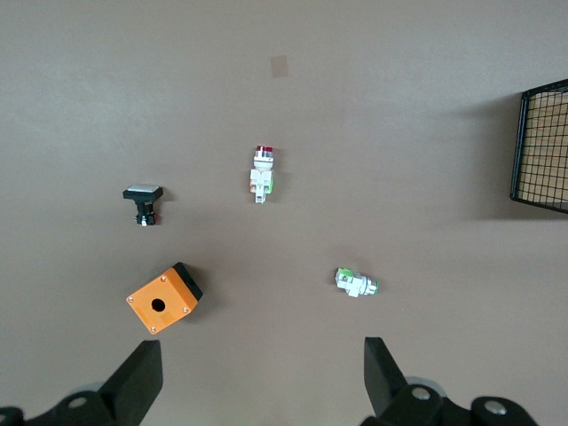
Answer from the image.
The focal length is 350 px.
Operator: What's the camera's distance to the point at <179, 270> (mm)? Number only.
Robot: 558
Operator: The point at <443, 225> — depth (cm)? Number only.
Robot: 53.3
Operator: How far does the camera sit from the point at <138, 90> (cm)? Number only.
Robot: 52.1
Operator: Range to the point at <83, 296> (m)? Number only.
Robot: 0.599
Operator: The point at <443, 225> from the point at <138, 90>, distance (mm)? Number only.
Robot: 514
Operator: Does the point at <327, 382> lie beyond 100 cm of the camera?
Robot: No.
